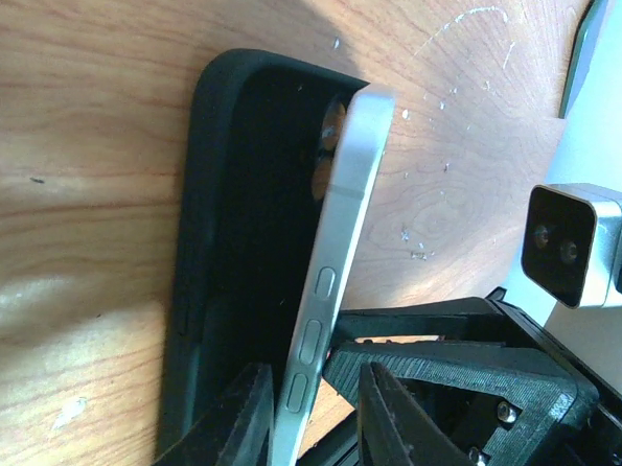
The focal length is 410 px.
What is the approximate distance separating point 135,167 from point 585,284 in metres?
0.15

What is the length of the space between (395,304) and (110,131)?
21.5cm

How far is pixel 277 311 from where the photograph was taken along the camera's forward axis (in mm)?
137

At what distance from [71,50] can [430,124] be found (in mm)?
169

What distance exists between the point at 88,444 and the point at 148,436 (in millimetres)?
20

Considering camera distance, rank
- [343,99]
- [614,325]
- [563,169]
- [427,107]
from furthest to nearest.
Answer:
1. [563,169]
2. [427,107]
3. [614,325]
4. [343,99]

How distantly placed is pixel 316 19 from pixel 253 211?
57mm

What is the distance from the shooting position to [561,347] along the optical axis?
164 mm

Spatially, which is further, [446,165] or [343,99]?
[446,165]

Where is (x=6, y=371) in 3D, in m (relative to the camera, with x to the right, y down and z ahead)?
(-0.061, 0.028, 0.080)

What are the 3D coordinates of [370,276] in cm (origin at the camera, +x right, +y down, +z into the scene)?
(3.1, 2.2, 21.1)

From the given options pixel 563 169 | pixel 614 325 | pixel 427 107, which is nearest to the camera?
pixel 614 325

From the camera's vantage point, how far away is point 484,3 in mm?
206

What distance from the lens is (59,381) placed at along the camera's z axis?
9.0cm

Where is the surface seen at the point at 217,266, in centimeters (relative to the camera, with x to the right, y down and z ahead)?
(-2.4, 0.9, 10.7)

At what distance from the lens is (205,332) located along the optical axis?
0.363 feet

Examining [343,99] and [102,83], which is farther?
[343,99]

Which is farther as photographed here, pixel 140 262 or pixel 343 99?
pixel 343 99

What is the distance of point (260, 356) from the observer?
0.450ft

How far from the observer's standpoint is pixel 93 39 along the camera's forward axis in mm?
72

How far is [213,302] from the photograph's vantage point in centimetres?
10.9

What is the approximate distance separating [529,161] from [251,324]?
0.45 meters

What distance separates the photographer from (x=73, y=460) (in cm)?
10.1
